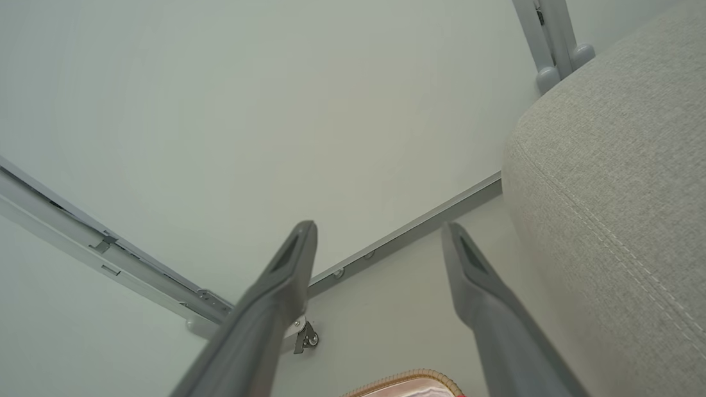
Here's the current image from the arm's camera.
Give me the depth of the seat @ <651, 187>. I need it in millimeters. The seat @ <651, 187> has a depth from the camera of 196 millimeters.
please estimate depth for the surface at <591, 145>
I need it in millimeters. From where the picture was taken, the surface at <591, 145> is about 251 millimeters away.
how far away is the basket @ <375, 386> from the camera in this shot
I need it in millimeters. From the viewpoint of this photo, the basket @ <375, 386> is 441 millimeters away.
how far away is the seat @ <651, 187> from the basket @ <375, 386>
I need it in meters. The real-world distance between the basket @ <375, 386> and the seat @ <651, 187> is approximately 0.407 meters.
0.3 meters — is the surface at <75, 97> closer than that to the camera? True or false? False.
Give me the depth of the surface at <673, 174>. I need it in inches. The distance from the camera to the surface at <673, 174> is 7.4 inches.
